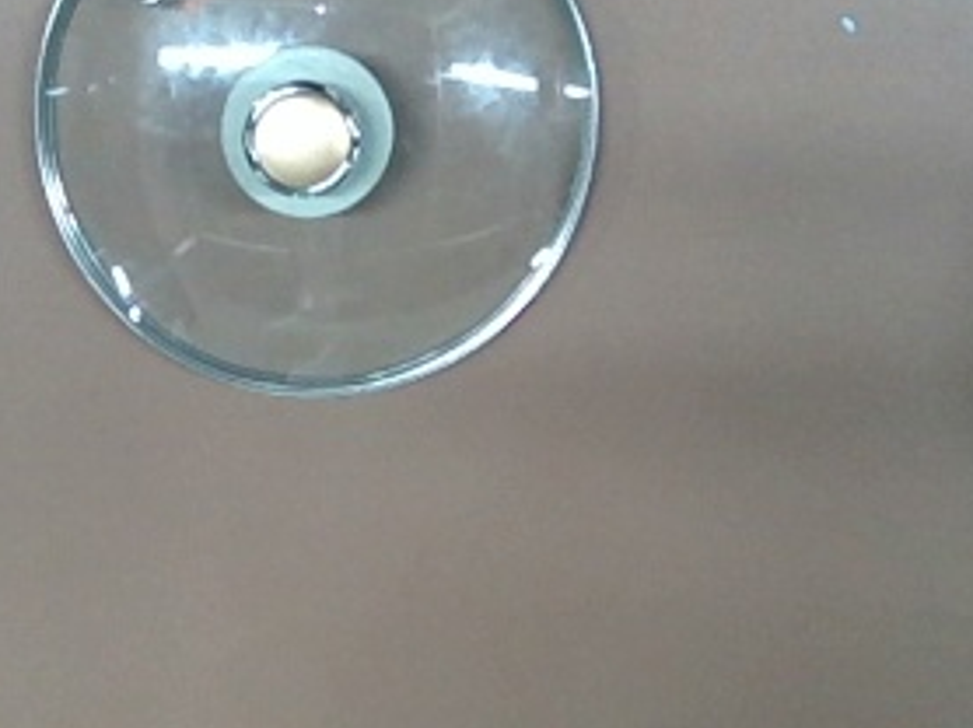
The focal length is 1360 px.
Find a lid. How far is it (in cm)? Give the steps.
Position in the image: (320, 71)
Endpoints: (36, 115), (596, 115)
Span in pixels = 596 - 36 = 560 px
Real span ~ 24.2 cm
Depth = focal length * real span / span in pixels = 1360 * 24.2 / 560 = 58.8 cm
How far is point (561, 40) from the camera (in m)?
0.577
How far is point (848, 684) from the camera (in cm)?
63.9
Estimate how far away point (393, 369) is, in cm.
61.0
